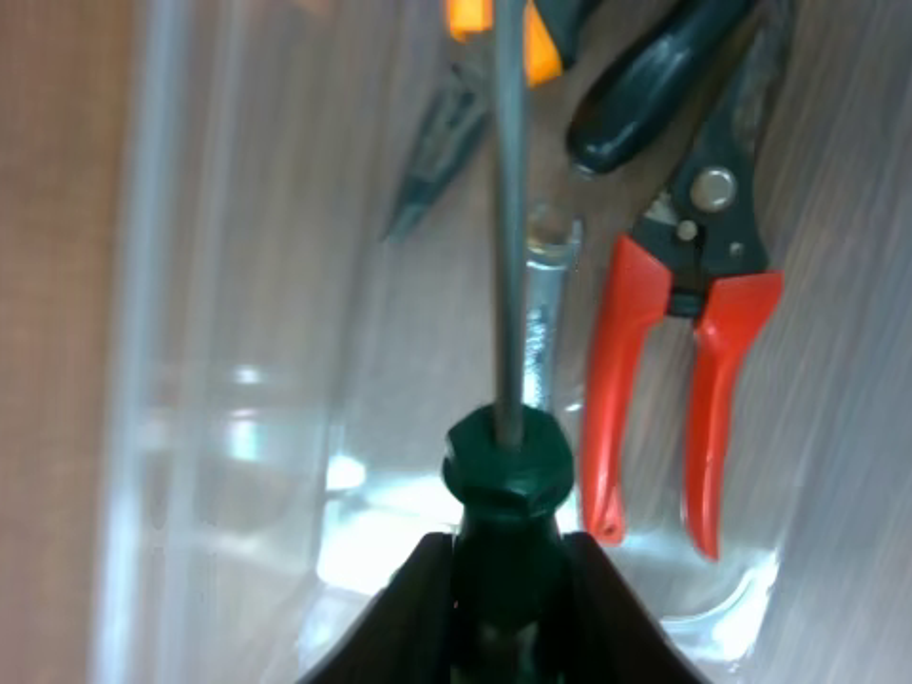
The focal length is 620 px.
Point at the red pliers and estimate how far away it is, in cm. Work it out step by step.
Position in the image: (690, 272)
Opposite edges: (611, 259), (778, 299)
Apparent size = sqrt((778 - 611)^2 + (299 - 259)^2) = 172 px
True size ≈ 5.1 cm
Distance from the camera = focal length * true size / apparent size = 620 * 5.1 / 172 = 18.4 cm
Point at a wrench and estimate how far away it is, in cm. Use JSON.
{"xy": [555, 230], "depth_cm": 19.8}
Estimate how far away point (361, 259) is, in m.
0.20
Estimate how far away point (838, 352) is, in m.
0.20
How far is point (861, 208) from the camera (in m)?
0.19
